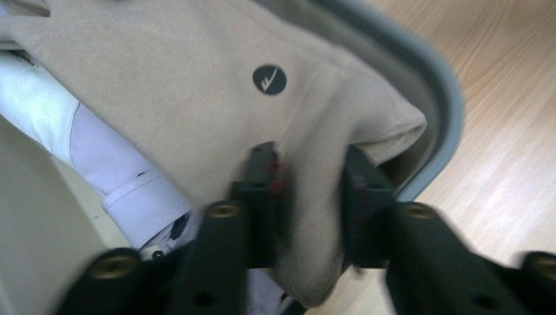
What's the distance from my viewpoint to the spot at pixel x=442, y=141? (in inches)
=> roughly 4.0 in
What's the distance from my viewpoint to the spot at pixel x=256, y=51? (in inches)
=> roughly 4.7 in
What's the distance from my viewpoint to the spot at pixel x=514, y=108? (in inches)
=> roughly 7.3 in
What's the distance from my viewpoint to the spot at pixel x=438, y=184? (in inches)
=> roughly 6.9 in
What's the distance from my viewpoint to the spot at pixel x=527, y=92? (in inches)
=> roughly 7.4 in
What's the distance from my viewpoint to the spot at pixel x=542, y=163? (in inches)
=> roughly 6.8 in
